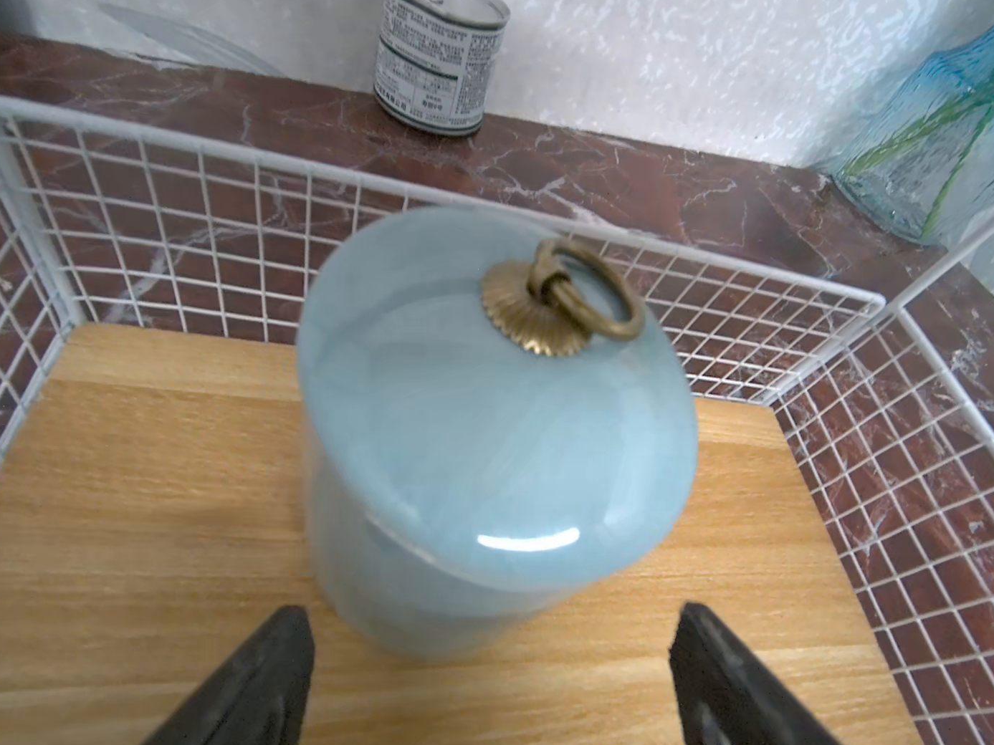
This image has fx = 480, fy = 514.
What is the depth gap between the gripper fingertips and the tin can located at (445, 19), along the approach direction only (centimetres)?
25.0 centimetres.
Please estimate the fingertips' distance from the lid located at (517, 460). (in centimetres)
The gap is 4.4 centimetres.
Looking at the gripper, is the tin can located at (445, 19) off to its left or its right?
Looks like left.
What up/down adjustment of the end effector, in its own frame, centers it on the tin can located at (445, 19) (centimetres)?
Go 12.3 centimetres up.
